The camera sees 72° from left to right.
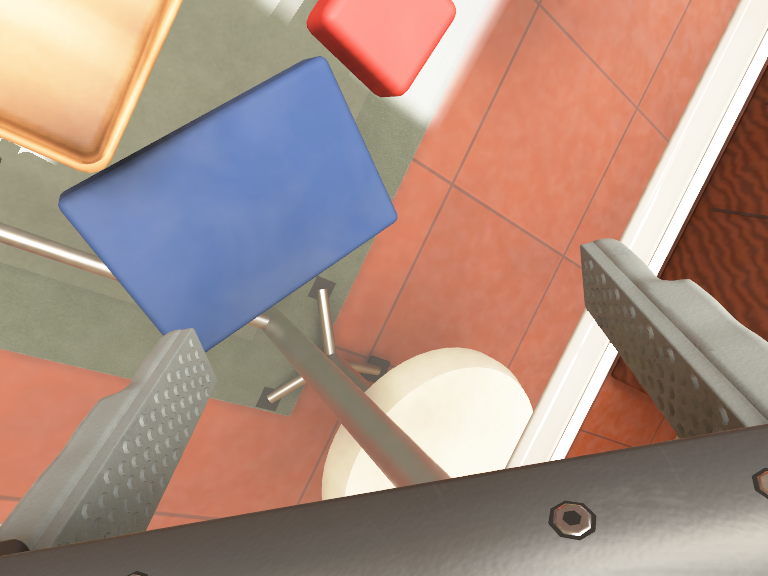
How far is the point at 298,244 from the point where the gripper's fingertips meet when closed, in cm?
11.6

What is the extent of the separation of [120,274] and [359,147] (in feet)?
0.402

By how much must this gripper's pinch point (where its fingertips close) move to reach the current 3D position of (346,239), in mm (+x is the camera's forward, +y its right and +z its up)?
(116, -20, 33)

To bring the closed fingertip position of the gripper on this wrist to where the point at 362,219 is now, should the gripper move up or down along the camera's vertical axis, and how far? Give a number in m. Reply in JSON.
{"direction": "up", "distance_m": 0.043}

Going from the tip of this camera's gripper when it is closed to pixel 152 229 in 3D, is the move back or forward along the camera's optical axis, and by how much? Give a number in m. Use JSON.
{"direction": "forward", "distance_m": 0.070}

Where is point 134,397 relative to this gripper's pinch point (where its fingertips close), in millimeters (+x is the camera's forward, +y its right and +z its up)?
(-28, -60, -18)

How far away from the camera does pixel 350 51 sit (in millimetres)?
243

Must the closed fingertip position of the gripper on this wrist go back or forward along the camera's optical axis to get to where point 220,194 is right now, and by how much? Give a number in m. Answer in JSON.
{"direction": "forward", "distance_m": 0.079}

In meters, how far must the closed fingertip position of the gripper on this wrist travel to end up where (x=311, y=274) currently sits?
0.119

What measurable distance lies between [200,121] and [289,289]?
8.6 cm

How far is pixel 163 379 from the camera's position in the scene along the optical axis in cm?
13.3

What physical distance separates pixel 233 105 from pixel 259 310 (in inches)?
3.71

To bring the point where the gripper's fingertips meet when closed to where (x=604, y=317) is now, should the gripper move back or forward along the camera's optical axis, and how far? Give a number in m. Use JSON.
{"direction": "back", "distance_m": 0.020}

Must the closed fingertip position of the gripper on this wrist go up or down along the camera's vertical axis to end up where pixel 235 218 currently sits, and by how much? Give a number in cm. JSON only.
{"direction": "up", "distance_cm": 4.0}

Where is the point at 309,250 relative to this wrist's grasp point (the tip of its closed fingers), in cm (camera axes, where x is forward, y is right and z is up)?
(10.7, -3.8, 2.7)

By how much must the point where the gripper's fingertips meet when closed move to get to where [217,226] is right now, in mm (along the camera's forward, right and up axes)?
(83, -75, 36)

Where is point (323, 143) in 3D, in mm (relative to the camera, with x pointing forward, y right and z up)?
(248, -28, 68)

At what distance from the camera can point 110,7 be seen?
0.688 ft

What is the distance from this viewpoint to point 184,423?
0.448 feet

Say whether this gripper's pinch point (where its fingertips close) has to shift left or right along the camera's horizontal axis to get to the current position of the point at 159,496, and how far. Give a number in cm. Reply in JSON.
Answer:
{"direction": "left", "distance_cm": 5.2}
